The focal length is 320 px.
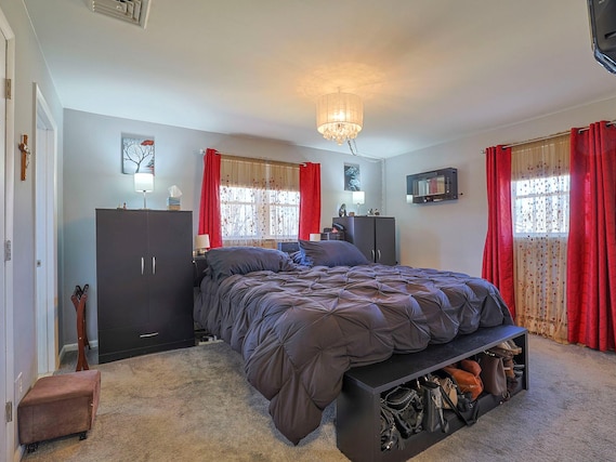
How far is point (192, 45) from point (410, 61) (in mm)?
1628

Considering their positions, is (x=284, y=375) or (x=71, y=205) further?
(x=71, y=205)

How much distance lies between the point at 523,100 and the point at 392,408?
10.6ft

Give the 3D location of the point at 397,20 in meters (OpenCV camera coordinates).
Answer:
(0.56, -1.32, 1.99)

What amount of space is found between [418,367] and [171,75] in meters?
2.85

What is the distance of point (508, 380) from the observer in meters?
2.33

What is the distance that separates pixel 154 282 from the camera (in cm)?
320

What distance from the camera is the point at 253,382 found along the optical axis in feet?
5.70

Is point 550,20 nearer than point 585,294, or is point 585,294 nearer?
point 550,20

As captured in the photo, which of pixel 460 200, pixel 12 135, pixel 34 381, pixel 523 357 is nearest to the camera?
pixel 12 135

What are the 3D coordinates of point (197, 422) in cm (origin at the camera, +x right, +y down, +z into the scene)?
(-69, 120, 199)

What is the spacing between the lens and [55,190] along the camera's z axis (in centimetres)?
282

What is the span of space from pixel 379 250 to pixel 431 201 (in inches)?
42.0

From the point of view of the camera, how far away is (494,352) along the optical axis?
226cm

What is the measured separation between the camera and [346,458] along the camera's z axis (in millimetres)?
1675

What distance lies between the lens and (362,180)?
5520mm

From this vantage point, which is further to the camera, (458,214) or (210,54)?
(458,214)

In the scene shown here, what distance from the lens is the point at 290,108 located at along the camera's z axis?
11.1 ft

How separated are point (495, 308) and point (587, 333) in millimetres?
1606

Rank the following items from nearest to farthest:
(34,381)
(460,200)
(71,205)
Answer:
(34,381) < (71,205) < (460,200)

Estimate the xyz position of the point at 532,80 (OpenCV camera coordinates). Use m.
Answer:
(1.97, -1.33, 2.81)

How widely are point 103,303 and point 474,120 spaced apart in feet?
14.7

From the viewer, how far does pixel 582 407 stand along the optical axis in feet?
7.05
